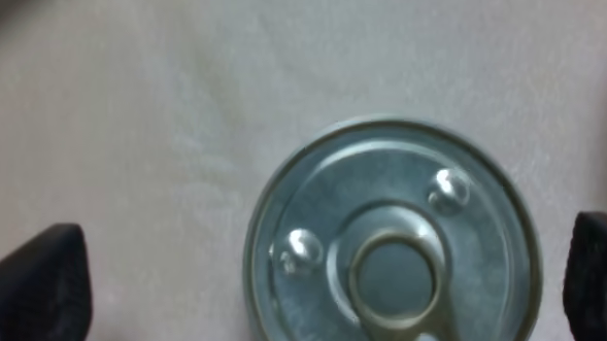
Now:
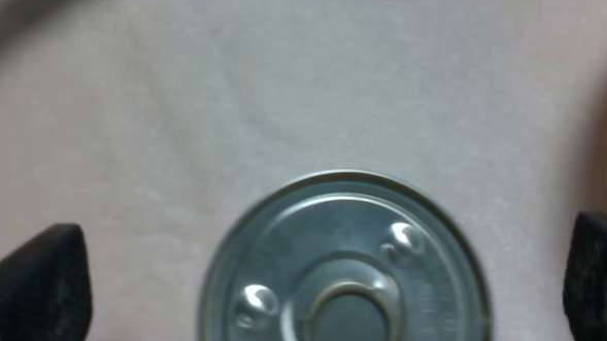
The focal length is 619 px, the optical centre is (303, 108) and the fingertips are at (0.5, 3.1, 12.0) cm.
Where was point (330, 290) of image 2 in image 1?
[375, 238]
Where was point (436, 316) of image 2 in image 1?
[482, 266]
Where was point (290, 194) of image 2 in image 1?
[331, 141]
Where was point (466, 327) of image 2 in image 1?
[512, 278]
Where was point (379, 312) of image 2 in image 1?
[425, 261]
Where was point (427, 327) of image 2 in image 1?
[473, 276]
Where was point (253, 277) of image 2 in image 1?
[297, 222]
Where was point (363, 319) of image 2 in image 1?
[408, 268]
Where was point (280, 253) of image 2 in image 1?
[325, 200]
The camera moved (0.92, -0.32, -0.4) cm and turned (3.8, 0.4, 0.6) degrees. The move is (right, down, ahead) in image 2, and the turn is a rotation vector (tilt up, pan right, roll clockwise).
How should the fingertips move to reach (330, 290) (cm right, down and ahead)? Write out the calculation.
Match in image 1: (375, 238)
Lens distortion: small
With the camera's turn undone = (375, 238) rotated by (-3.8, -0.4, -0.6) degrees = (373, 281)
Parallax in x = 373 - 330 = 43 px
Pixels from centre = 373 - 303 = 70 px
Depth = (focal length * move right - pixels from centre * move ahead) / parallax = (619 * 0.92 - 70 * (-0.4)) / 43 = (569.48 - (-28)) / 43 = 597.48 / 43 = 13.9 cm
Right of the camera = (x - centre x) * depth / focal length = (330 - 303) * 13.9 / 619 = 0.6 cm
Down from the camera = (y - centre y) * depth / focal length = (290 - 108) * 13.9 / 619 = 4.1 cm
From the fingertips = (right, down, depth) - fingertips = (0.6, 4.1, 13.9) - (0.5, 3.1, 12.0) = (0.1, 1.0, 1.9) cm
Is that point where the fingertips would close? maybe
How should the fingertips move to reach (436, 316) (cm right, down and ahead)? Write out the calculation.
Match in image 1: (482, 266)
Lens distortion: small
With the camera's turn undone = (482, 266) rotated by (-3.8, -0.4, -0.6) degrees = (483, 308)
Parallax in x = 483 - 436 = 47 px
Pixels from centre = 483 - 303 = 180 px
Depth = (focal length * move right - pixels from centre * move ahead) / parallax = (619 * 0.92 - 180 * (-0.4)) / 47 = (569.48 - (-72)) / 47 = 641.48 / 47 = 13.6 cm
Right of the camera = (x - centre x) * depth / focal length = (436 - 303) * 13.6 / 619 = 2.9 cm
Down from the camera = (y - centre y) * depth / focal length = (316 - 108) * 13.6 / 619 = 4.6 cm
From the fingertips = (right, down, depth) - fingertips = (2.9, 4.6, 13.6) - (0.5, 3.1, 12.0) = (2.4, 1.5, 1.6) cm
Is that point where the fingertips would close? no
